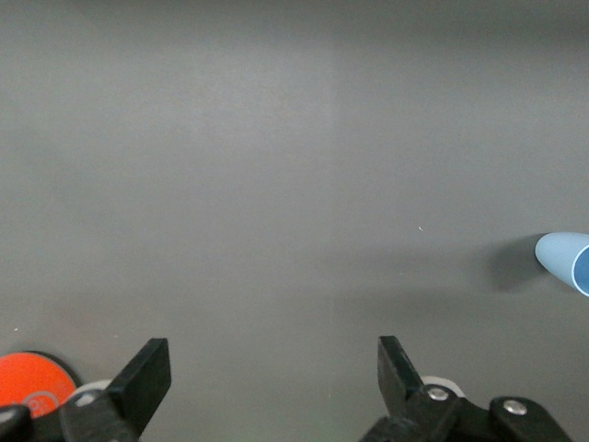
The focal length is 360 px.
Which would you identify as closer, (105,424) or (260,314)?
(105,424)

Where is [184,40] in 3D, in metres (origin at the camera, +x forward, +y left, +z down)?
(0.534, 0.170, -0.279)

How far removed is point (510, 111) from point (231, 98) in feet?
1.35

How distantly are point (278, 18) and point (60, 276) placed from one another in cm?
55.8

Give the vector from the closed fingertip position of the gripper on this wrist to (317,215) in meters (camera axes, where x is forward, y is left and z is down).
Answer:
(0.398, -0.041, -0.078)

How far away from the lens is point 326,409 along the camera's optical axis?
0.62m

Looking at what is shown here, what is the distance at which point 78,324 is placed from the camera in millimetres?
630

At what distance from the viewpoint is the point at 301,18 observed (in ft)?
1.70

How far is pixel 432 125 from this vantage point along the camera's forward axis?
527 millimetres

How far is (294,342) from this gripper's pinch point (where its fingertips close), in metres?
0.46

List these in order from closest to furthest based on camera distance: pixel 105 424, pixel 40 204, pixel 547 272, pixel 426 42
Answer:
pixel 105 424 → pixel 426 42 → pixel 547 272 → pixel 40 204

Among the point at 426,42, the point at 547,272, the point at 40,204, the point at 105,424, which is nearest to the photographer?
the point at 105,424

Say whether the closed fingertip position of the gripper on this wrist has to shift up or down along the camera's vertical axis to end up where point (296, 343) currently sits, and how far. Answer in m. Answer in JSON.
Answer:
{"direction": "down", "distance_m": 0.139}

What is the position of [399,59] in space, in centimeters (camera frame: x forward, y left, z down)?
(51.5, -14.9, -24.1)

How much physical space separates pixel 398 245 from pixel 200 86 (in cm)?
39.3

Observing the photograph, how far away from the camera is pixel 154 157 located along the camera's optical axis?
22.34 inches

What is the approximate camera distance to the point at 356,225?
0.56 metres

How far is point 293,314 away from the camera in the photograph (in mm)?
594

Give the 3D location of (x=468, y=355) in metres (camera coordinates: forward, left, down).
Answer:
(0.582, -0.282, 0.215)

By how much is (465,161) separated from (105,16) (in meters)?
0.59

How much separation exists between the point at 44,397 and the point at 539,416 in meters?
0.72

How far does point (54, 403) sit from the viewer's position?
0.58 metres

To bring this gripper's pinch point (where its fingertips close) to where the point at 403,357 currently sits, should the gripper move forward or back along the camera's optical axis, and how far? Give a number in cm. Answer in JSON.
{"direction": "back", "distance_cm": 3.6}

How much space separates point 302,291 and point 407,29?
42.4cm

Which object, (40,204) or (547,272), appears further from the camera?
(40,204)

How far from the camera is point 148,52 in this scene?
54.1 cm

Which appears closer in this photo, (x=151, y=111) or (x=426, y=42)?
(x=426, y=42)
